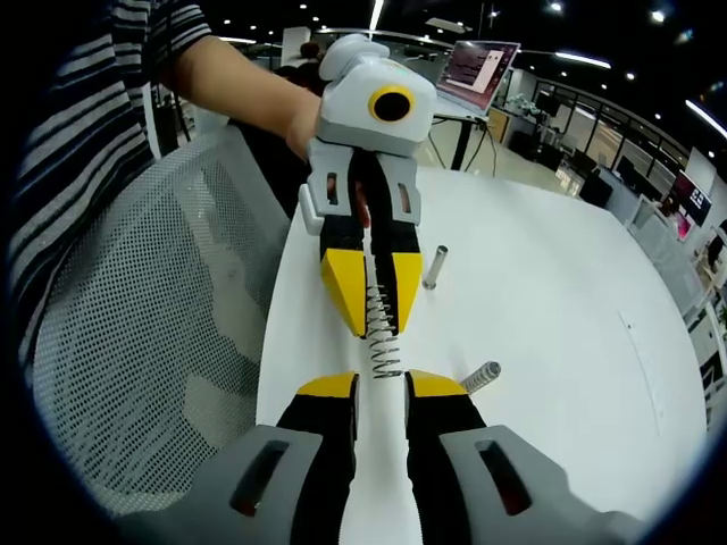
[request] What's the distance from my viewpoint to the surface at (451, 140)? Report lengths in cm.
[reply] roughly 317.6 centimetres
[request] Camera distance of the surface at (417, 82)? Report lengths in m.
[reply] roughly 0.110 metres
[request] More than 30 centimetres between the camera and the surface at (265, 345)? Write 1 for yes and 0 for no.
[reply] 0
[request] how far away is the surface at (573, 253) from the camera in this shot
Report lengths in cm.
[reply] roughly 37.0 centimetres
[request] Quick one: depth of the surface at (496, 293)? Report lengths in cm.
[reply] roughly 27.9 centimetres
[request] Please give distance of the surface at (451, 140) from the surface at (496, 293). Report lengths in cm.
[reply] roughly 367.0 centimetres
